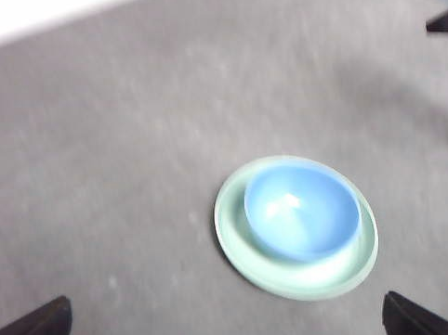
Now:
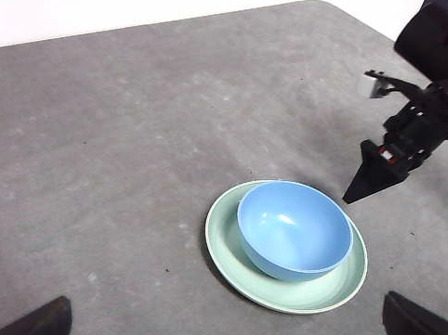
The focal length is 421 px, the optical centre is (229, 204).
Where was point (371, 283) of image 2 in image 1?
[383, 255]
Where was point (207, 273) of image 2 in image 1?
[221, 264]
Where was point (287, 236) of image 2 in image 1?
[297, 216]
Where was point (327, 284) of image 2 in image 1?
[339, 263]
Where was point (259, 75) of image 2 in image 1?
[255, 36]
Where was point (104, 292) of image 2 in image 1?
[126, 295]
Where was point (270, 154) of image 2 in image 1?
[273, 127]
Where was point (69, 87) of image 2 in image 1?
[62, 79]
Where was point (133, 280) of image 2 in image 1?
[151, 280]
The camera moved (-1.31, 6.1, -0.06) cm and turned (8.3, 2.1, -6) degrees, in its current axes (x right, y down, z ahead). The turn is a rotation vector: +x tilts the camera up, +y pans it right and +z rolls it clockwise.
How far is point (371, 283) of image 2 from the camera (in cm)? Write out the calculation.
Match in image 1: (383, 255)
Lens distortion: small
With the camera's turn undone = (383, 255) rotated by (-8.3, -2.1, 6) degrees = (361, 333)
Parallax in y = 333 - 283 = 50 px
Pixels from centre = 333 - 204 = 129 px
Depth = (focal length * move down - pixels from centre * move ahead) / parallax = (421 * 6.1 - 129 * (-0.06)) / 50 = (2568.1 - (-7.74)) / 50 = 2575.84 / 50 = 51.5 cm
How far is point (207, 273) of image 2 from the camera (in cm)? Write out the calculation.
Match in image 1: (221, 264)
Lens distortion: small
With the camera's turn undone = (221, 264) rotated by (-8.3, -2.1, 6) degrees = (195, 326)
Parallax in y = 326 - 273 = 53 px
Pixels from centre = 326 - 204 = 122 px
Depth = (focal length * move down - pixels from centre * move ahead) / parallax = (421 * 6.1 - 122 * (-0.06)) / 53 = (2568.1 - (-7.32)) / 53 = 2575.42 / 53 = 48.6 cm
